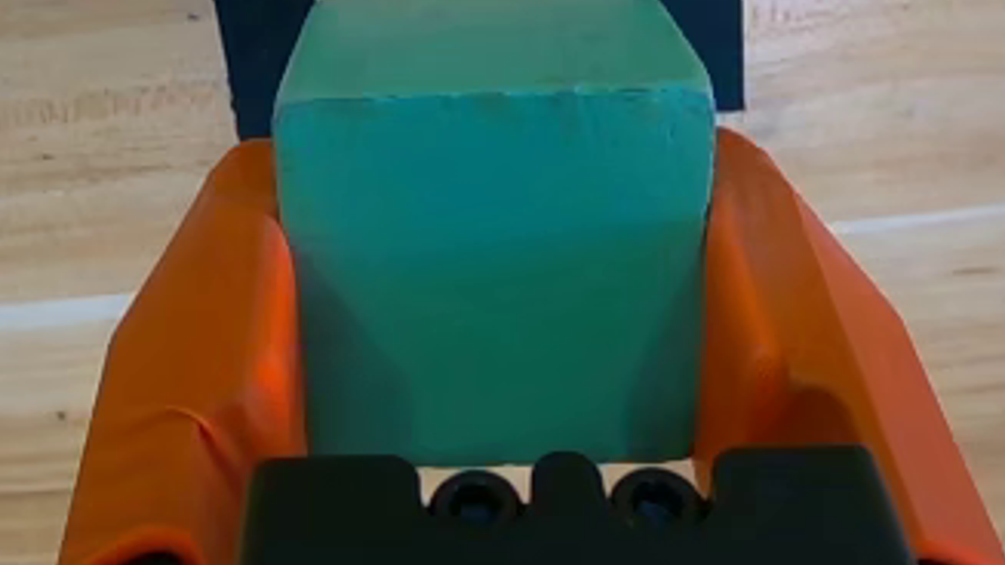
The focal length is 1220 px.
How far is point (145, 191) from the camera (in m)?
0.254
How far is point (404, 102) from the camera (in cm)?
11.6
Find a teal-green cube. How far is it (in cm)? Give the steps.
Position in the image: (490, 145)
Opposite edges: (286, 230), (701, 219)
Apparent span = sqrt((701 - 286)^2 + (230 - 219)^2) = 415 px
Physical span: about 4.1 cm
Depth = focal length * physical span / apparent span = 1220 * 4.1 / 415 = 12.1 cm
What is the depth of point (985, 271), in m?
0.252
